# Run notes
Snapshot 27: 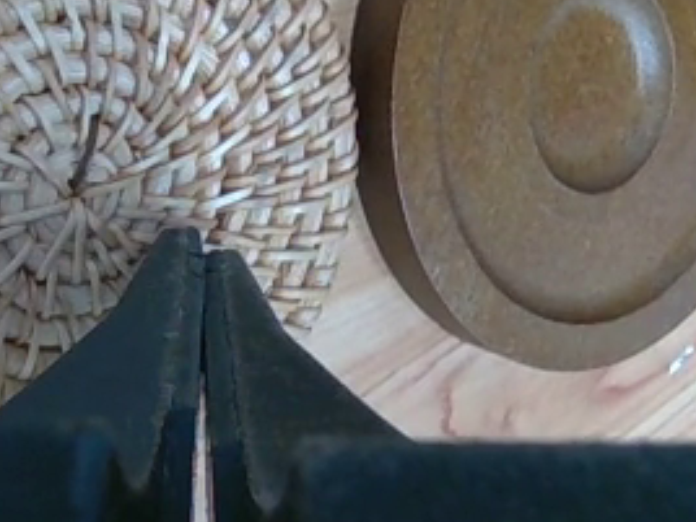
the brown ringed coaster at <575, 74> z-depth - 0.19 meters
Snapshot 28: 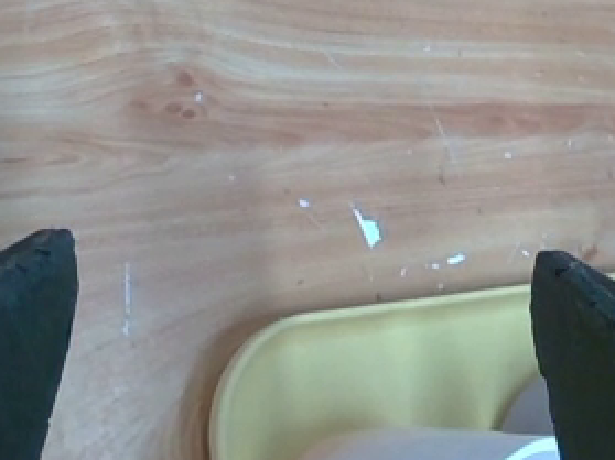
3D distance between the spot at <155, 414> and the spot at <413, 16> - 0.18 meters
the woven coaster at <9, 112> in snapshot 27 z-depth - 0.13 meters
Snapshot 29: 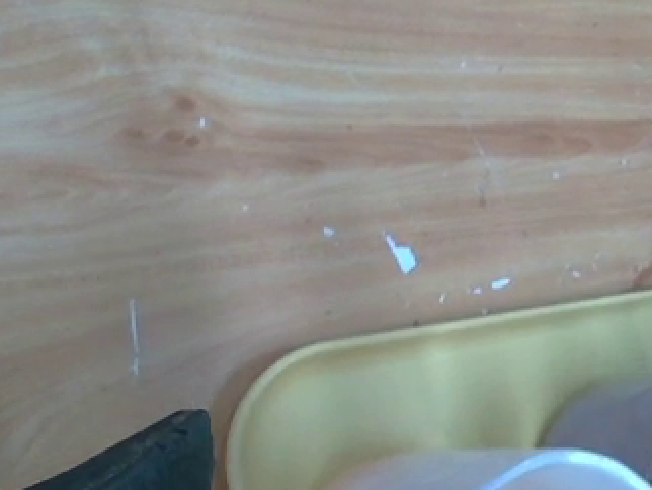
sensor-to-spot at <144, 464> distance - 0.12 meters
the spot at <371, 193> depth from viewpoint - 0.27 meters
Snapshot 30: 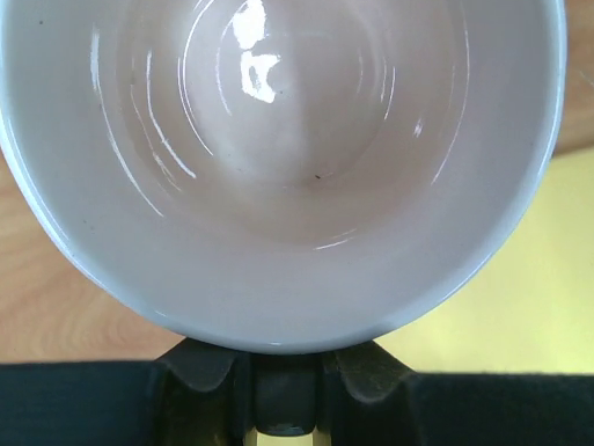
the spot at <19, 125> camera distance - 0.08 meters
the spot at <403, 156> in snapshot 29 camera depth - 0.28 meters
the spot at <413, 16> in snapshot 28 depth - 0.33 meters
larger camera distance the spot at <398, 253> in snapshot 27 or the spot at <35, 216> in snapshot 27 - the spot at <398, 253> in snapshot 27
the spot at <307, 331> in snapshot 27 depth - 0.17 meters
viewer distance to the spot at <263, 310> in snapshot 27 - 0.11 meters
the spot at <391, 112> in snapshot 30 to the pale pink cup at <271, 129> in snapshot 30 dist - 0.04 meters
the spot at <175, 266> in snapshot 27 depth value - 0.13 meters
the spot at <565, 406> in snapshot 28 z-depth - 0.13 meters
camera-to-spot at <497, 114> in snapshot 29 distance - 0.30 meters
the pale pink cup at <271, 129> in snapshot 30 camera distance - 0.14 meters
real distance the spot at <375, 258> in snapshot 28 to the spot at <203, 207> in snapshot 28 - 0.07 meters
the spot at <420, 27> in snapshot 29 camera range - 0.30 meters
